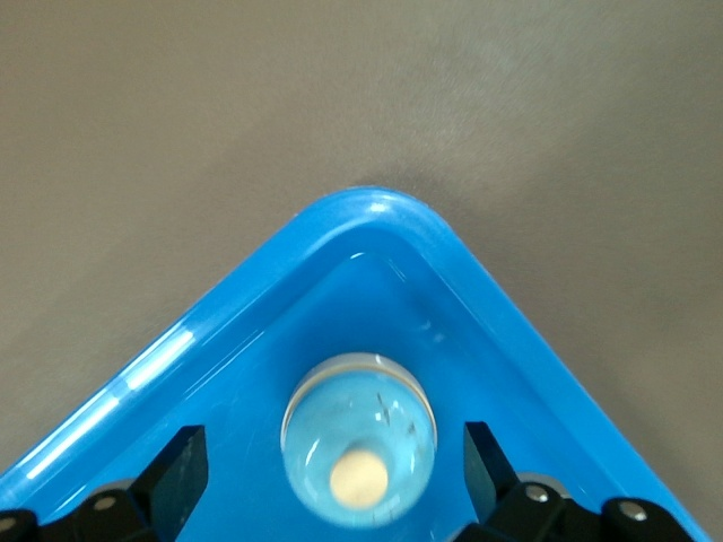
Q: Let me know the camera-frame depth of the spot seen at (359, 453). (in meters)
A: Estimated at 0.154m.
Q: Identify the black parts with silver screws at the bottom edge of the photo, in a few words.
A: The gripper's fingers
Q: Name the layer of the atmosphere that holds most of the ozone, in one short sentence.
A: Most of the ozone is in the stratosphere.
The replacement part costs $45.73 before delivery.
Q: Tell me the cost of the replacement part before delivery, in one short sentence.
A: The replacement part costs $45.73 before delivery.
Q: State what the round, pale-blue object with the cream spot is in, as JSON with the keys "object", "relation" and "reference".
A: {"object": "round pale-blue object", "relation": "in", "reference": "blue tray"}
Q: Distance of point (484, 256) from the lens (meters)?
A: It's about 0.186m away.
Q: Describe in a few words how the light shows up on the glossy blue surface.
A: Bright white reflections
